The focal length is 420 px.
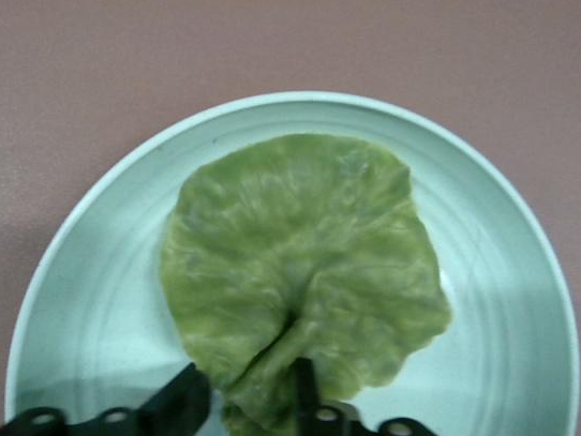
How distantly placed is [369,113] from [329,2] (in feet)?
0.19

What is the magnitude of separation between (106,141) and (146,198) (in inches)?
1.24

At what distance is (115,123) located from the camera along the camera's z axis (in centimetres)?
15.4

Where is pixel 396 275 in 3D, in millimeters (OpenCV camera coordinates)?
(36, 20, 144)

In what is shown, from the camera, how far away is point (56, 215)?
147 mm

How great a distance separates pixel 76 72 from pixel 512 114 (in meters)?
0.18

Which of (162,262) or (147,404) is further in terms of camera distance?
(162,262)

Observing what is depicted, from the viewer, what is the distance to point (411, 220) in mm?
152

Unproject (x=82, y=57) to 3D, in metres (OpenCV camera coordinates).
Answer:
(-0.078, -0.060, 0.153)

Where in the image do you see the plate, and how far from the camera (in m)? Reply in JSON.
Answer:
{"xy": [88, 296], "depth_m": 0.136}

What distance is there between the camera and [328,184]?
0.484 ft

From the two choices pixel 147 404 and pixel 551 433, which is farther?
pixel 551 433

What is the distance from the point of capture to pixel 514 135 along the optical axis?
18.9 cm

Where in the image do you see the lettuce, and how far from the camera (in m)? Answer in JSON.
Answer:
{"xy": [302, 255], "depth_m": 0.145}

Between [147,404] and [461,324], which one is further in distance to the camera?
[461,324]

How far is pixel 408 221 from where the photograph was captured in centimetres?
15.1

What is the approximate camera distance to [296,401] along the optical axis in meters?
0.13

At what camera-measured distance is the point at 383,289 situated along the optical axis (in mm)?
144

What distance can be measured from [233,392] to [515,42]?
19.0 cm
